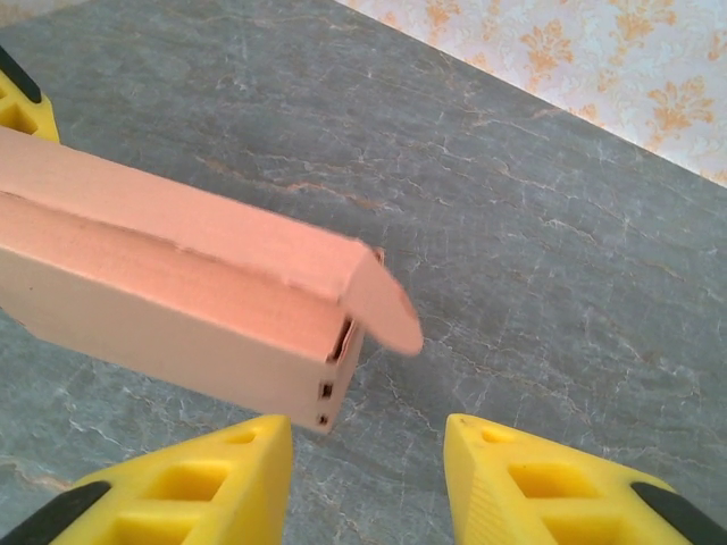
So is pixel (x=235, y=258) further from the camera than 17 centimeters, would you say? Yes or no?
No
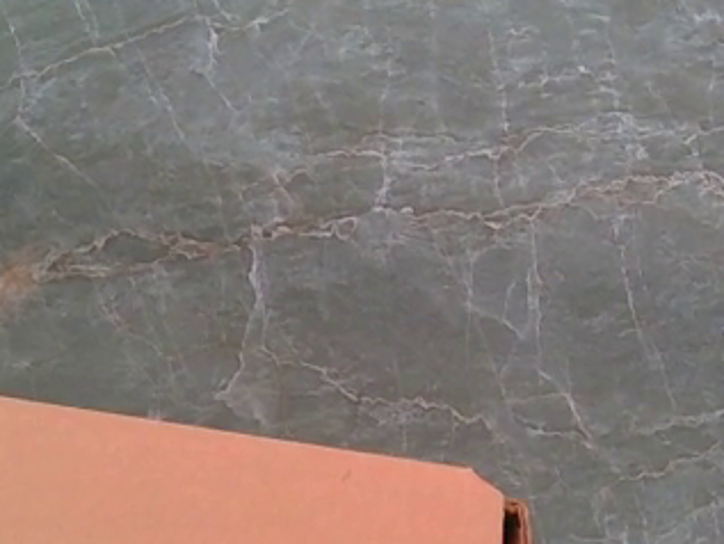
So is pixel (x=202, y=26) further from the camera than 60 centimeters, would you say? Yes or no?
No
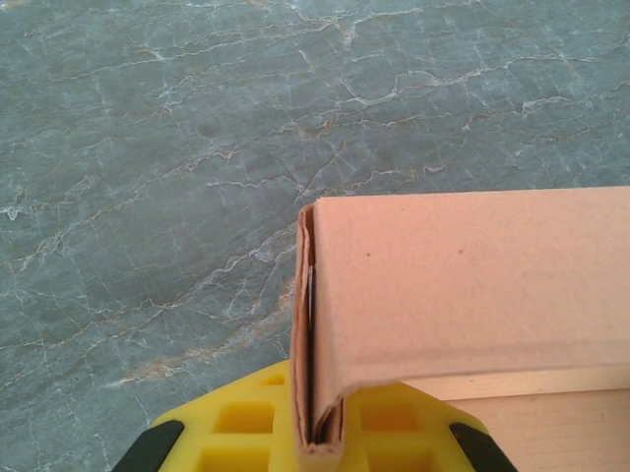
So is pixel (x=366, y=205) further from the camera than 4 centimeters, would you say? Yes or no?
Yes
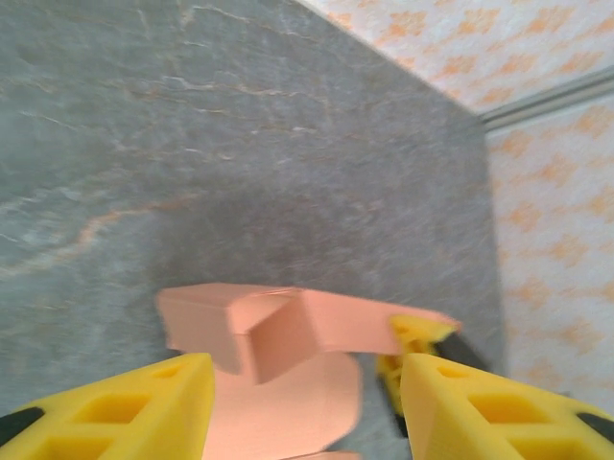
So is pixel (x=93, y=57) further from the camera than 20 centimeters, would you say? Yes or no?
Yes
